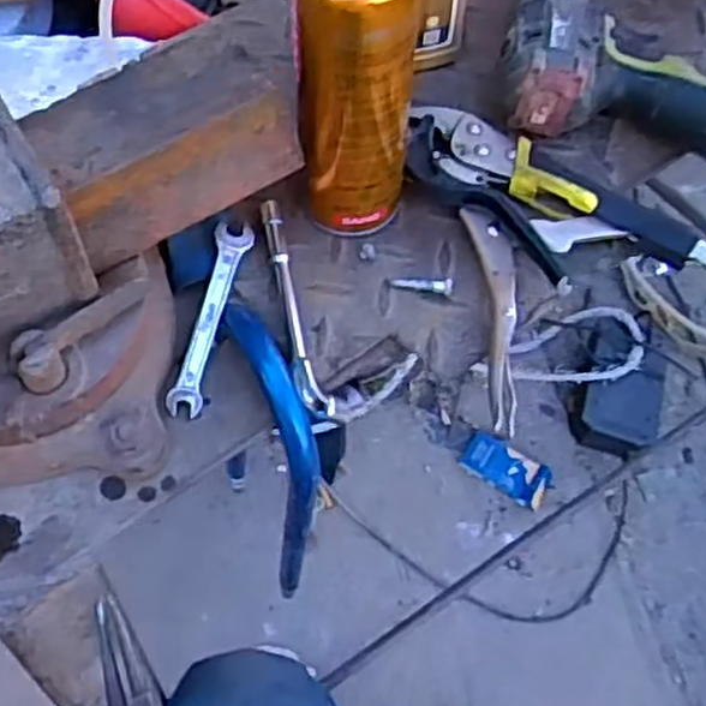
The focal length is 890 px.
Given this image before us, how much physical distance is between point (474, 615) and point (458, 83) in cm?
72.6

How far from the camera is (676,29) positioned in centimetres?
58.7

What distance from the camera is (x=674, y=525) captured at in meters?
1.171

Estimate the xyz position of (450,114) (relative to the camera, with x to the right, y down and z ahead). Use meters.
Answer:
(0.060, -0.149, 0.550)

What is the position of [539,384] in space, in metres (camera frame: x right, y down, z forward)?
(0.245, 0.039, 1.223)

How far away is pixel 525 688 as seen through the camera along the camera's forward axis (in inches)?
42.77

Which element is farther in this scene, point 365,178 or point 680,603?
point 680,603

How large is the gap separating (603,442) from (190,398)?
2.710 feet

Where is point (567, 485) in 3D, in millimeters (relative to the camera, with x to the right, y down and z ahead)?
(267, 165, 1179)

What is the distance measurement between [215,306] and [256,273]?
3.4 centimetres

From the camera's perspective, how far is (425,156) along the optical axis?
0.516m

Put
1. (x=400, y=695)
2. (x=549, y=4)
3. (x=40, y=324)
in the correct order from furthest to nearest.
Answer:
(x=400, y=695)
(x=549, y=4)
(x=40, y=324)

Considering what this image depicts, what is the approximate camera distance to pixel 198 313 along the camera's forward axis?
48.5cm

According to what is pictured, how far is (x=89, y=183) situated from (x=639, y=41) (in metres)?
0.350

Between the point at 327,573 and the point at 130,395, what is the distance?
720 millimetres

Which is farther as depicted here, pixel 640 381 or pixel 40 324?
pixel 640 381

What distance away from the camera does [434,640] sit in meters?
1.093

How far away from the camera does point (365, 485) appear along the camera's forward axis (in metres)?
1.163

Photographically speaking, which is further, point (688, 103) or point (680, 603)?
point (680, 603)

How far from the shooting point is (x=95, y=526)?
441 mm

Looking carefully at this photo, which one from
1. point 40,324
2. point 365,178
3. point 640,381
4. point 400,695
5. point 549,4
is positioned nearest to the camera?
point 40,324

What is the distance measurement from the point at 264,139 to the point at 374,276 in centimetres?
11.3

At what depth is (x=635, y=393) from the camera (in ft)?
3.907
